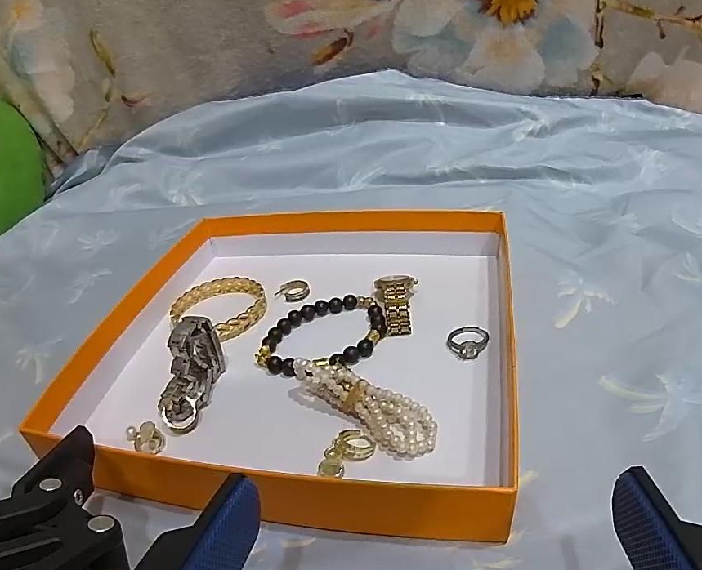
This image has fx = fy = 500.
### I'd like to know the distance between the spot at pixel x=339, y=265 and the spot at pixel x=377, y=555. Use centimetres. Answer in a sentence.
The segment joining the spot at pixel x=339, y=265 and the spot at pixel x=377, y=555 has a length of 20.1 centimetres.

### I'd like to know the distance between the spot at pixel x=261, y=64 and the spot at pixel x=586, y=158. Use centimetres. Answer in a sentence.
The segment joining the spot at pixel x=261, y=64 and the spot at pixel x=586, y=158 has a length of 36.8 centimetres.

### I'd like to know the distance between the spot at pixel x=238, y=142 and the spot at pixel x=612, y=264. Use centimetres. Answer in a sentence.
The segment joining the spot at pixel x=238, y=142 and the spot at pixel x=612, y=264 has a length of 38.9 centimetres.

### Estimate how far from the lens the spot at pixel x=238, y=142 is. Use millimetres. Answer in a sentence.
In this image, the depth of the spot at pixel x=238, y=142 is roughly 515 millimetres.

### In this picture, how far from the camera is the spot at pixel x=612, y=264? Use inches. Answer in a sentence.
The spot at pixel x=612, y=264 has a depth from the camera of 11.2 inches.

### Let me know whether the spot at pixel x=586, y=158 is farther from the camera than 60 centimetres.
Nope.

